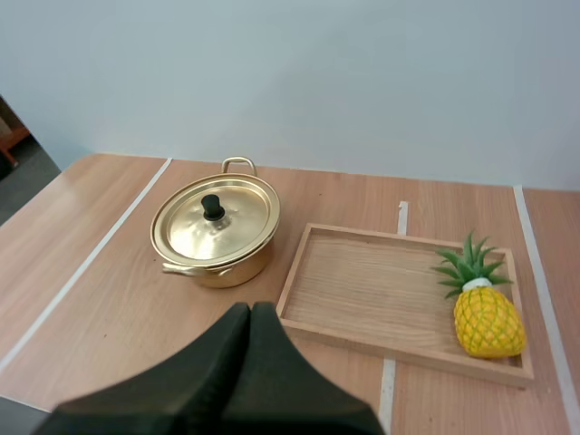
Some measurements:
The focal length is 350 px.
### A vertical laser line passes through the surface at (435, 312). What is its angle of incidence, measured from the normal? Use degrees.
1 degree

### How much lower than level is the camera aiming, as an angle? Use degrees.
44 degrees

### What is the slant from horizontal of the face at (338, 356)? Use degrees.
0 degrees

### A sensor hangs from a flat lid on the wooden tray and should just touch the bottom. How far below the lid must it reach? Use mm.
17 millimetres

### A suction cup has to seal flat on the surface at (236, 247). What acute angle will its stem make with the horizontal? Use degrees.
86 degrees

